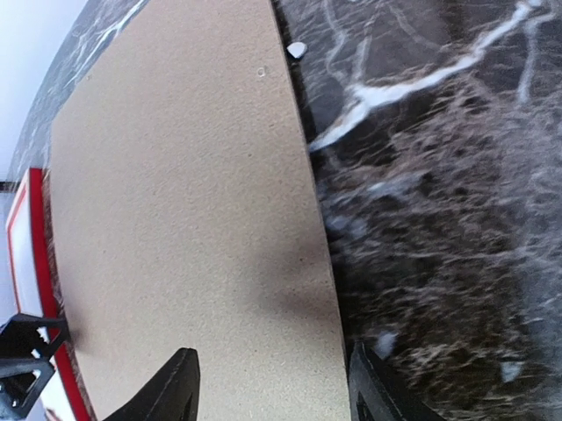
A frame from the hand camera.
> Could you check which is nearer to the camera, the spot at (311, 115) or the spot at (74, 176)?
spot at (311, 115)
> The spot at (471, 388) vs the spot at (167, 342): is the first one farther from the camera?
no
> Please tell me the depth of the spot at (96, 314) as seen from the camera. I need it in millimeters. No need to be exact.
213
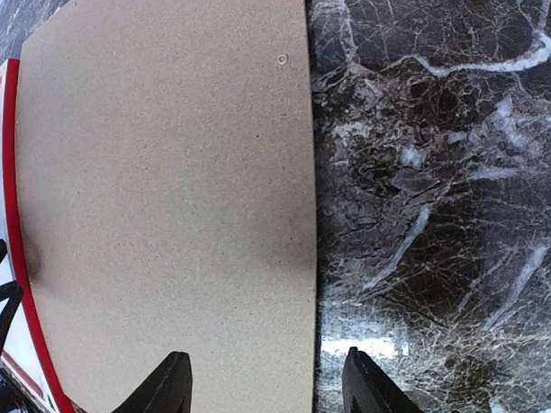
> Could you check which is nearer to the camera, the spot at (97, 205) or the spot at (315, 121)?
spot at (315, 121)
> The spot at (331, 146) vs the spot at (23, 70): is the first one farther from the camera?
no
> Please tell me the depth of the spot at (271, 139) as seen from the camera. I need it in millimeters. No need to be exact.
125
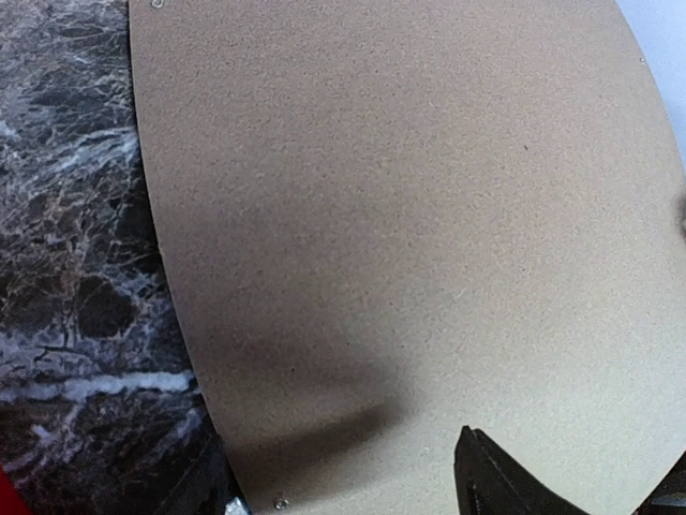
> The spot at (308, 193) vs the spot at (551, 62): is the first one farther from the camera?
no
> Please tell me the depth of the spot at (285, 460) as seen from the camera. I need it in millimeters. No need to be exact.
101
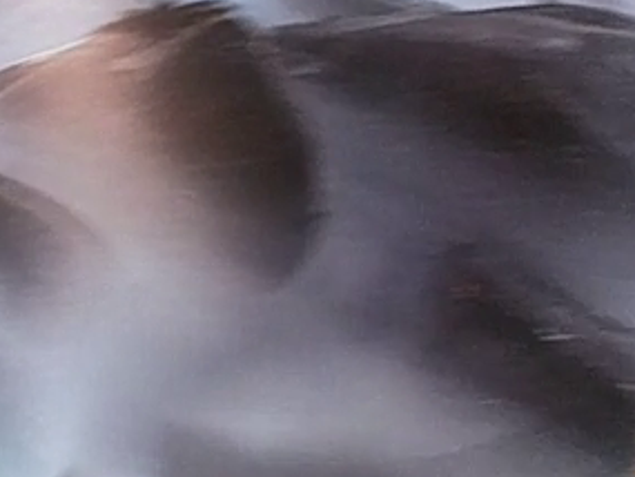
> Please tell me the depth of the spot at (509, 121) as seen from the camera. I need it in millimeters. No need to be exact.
95
